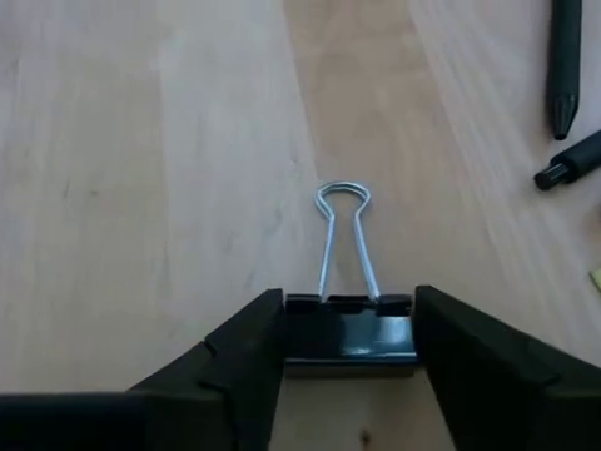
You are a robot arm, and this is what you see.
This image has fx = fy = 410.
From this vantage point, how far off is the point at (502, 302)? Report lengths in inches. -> Close to 4.3 in.
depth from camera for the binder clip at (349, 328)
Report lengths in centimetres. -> It's roughly 9.7 cm from the lens.
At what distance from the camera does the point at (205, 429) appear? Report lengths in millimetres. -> I'd say 51 mm.
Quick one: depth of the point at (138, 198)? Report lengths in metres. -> I'd estimate 0.118 m.
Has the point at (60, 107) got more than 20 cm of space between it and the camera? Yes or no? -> No.
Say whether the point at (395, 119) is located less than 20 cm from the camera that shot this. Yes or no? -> Yes.
